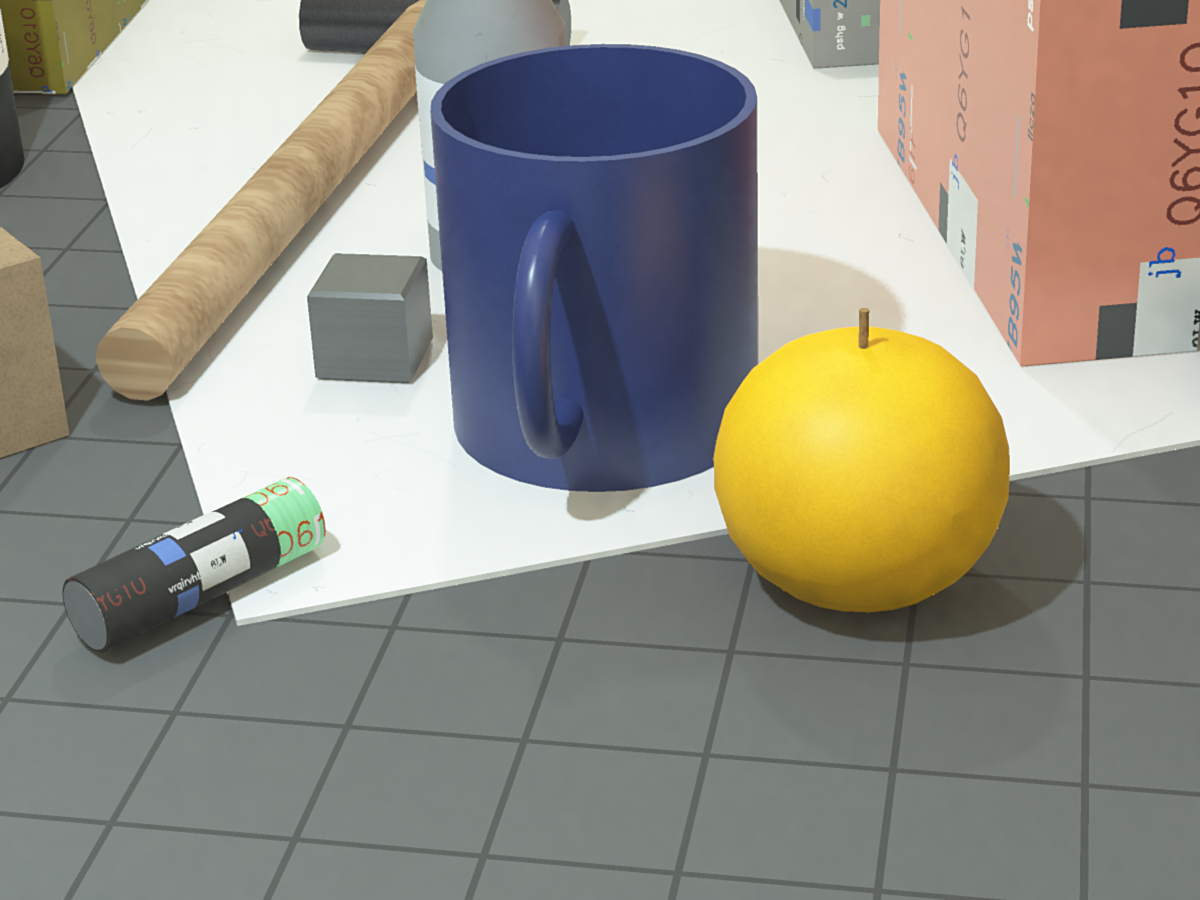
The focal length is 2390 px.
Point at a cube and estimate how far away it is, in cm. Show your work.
Pixel: (370, 318)
Edges: (367, 381), (372, 254)
Apparent size = sqrt((372 - 367)^2 + (381 - 254)^2) = 127 px
Physical size: about 4.0 cm
Depth = focal length * physical size / apparent size = 2390 * 4.0 / 127 = 75.3 cm
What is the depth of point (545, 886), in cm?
52.7
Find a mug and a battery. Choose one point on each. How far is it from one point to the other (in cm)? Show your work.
Mug: at (601, 257), depth: about 63.9 cm
Battery: at (193, 564), depth: about 61.6 cm
Gap across the image: about 13.3 cm
Depth gap = 63.9 - 61.6 = 2.3 cm
Straight-line distance = sqrt(gap across the image^2 + depth gap^2) = sqrt(13.3^2 + 2.3^2) = 13.5 cm
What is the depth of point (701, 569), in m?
0.639
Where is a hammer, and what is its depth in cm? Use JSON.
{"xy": [273, 194], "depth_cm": 81.0}
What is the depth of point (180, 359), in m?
0.728
